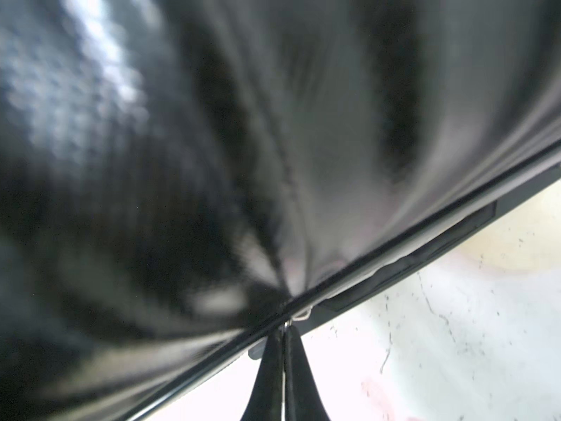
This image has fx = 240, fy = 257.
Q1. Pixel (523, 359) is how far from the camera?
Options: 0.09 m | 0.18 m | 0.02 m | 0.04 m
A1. 0.18 m

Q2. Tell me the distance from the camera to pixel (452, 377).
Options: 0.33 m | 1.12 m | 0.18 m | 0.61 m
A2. 0.18 m

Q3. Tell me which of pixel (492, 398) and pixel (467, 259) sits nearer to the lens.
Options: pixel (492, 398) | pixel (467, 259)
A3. pixel (492, 398)

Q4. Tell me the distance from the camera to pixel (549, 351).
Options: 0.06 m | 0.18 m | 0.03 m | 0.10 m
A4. 0.18 m

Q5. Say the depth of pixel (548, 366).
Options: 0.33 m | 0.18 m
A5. 0.18 m

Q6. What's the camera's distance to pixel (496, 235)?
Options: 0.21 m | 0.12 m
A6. 0.21 m

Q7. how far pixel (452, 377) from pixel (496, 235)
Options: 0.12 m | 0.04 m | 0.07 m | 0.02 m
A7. 0.12 m

